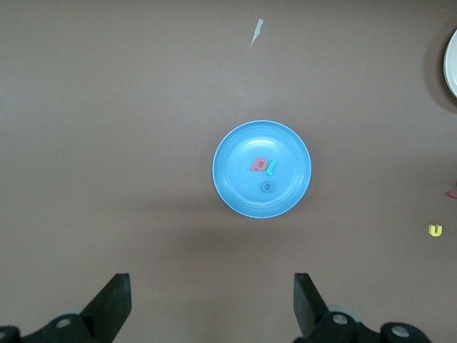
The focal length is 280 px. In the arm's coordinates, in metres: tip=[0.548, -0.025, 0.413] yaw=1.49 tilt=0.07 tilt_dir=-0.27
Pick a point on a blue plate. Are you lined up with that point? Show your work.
Blue plate: at (235, 192)
Going straight down, the gripper lands at: (228, 173)
Offset right in the picture ~ 0.014 m
Offset up in the picture ~ -0.040 m
Picture right, in the arm's axes = (cos(yaw), sin(yaw)) = (cos(1.49), sin(1.49)) = (0.081, 0.997)
Picture up, in the arm's axes = (-sin(yaw), cos(yaw)) = (-0.997, 0.081)
Move = offset right * picture right + offset up * picture up = 0.014 * (0.081, 0.997) + (-0.040) * (-0.997, 0.081) = (0.041, 0.011) m
New position = tip + move = (0.548, -0.025) + (0.041, 0.011) = (0.589, -0.014) m
Distance to move = sqrt(0.041**2 + 0.011**2) = 0.042 m
Lined up (within 0.02 m)? 0.042 >= 0.02, so no
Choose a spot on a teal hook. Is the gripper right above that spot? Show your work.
Teal hook: at (270, 167)
Going straight down, the gripper lands at: (228, 173)
Offset right in the picture ~ 0.086 m
Offset up in the picture ~ 0.010 m
Picture right, in the arm's axes = (cos(yaw), sin(yaw)) = (cos(1.49), sin(1.49)) = (0.081, 0.997)
Picture up, in the arm's axes = (-sin(yaw), cos(yaw)) = (-0.997, 0.081)
Move = offset right * picture right + offset up * picture up = 0.086 * (0.081, 0.997) + 0.010 * (-0.997, 0.081) = (-0.003, 0.087) m
New position = tip + move = (0.548, -0.025) + (-0.003, 0.087) = (0.545, 0.062) m
Distance to move = sqrt((-0.003)**2 + 0.087**2) = 0.087 m
Lined up (within 0.02 m)? 0.087 >= 0.02, so no
